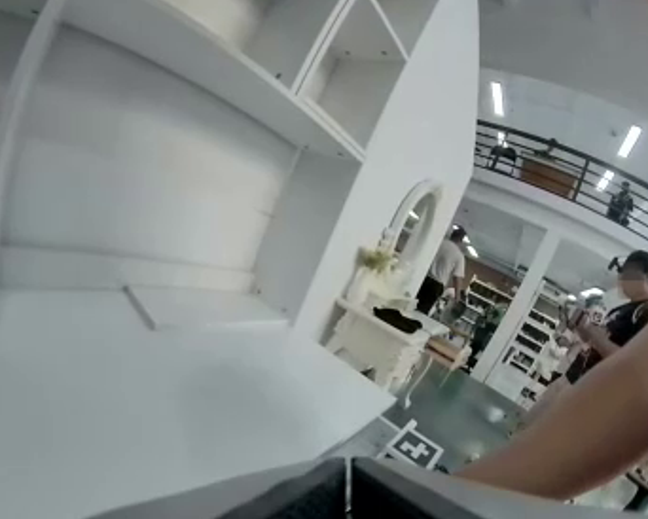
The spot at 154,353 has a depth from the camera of 0.450 metres.
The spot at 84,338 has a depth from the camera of 0.400 metres.
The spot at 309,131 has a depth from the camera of 0.686 metres.
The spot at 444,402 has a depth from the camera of 2.511 metres.
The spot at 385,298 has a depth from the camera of 1.510 metres.
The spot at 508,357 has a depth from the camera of 3.462 metres.
